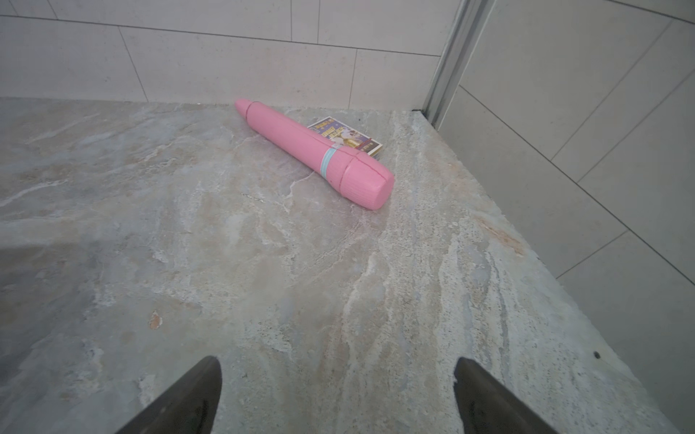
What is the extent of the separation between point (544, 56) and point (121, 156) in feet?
1.572

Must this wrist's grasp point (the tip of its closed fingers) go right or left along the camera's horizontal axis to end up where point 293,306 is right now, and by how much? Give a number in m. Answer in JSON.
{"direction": "left", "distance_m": 0.033}

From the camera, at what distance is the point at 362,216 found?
0.820 feet

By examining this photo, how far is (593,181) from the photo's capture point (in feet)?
0.773

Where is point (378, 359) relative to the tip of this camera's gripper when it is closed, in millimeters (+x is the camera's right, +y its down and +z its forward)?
(28, 32, 73)

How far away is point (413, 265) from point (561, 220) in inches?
7.32

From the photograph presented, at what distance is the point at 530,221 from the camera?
29.9 cm

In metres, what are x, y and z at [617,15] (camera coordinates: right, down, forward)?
(0.243, -0.174, 0.212)

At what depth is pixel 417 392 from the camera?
0.518 ft

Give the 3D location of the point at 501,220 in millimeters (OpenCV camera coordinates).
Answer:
(183, -11, 270)

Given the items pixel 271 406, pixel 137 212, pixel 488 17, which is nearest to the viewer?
pixel 271 406

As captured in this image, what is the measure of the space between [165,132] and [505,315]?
408 millimetres

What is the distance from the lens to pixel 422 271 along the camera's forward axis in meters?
0.217

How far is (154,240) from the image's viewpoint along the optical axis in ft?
0.678

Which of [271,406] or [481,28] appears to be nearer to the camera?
[271,406]

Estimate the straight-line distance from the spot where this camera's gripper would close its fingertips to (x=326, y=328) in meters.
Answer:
0.083

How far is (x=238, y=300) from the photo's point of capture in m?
0.182

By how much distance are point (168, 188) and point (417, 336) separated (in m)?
0.264

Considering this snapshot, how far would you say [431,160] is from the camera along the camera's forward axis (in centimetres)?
33.1

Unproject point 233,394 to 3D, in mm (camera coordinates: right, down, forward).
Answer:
(-62, 91, 146)

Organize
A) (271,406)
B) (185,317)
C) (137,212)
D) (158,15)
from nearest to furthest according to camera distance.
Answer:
(271,406) → (185,317) → (137,212) → (158,15)

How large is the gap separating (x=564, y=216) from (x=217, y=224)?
357mm

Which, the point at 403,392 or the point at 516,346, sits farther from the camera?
the point at 516,346

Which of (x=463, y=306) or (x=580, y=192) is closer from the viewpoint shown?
(x=463, y=306)

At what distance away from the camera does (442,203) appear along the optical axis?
0.278 meters

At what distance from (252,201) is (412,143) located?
24.3 centimetres

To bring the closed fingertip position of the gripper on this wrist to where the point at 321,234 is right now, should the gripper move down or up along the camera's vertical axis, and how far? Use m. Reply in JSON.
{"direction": "up", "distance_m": 0.047}
